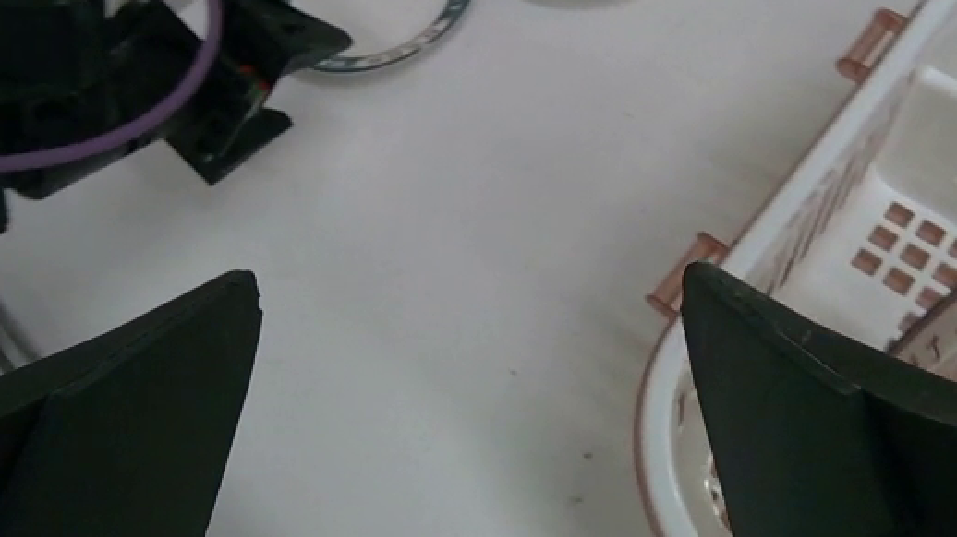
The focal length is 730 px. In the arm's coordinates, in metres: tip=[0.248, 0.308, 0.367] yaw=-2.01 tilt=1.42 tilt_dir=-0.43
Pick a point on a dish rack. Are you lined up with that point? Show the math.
Dish rack: pixel (944, 172)
Spot straight below the gripper: (553, 510)
Error right in the picture ≈ 0.259 m
Error up in the picture ≈ 0.182 m
Picture right, in the arm's axes = (cos(yaw), sin(yaw)) = (cos(-2.01), sin(-2.01)) = (-0.425, -0.905)
Picture up, in the arm's axes = (-sin(yaw), cos(yaw)) = (0.905, -0.425)
Move = error right × picture right + error up × picture up = 0.259 × (-0.425, -0.905) + 0.182 × (0.905, -0.425) = (0.055, -0.312) m
New position = tip + move = (0.248, 0.308) + (0.055, -0.312) = (0.303, -0.004) m
Length of the move = √(0.055² + (-0.312)²) = 0.317 m
Lined up (within 0.02 m)? 0.317 ≥ 0.02, so no
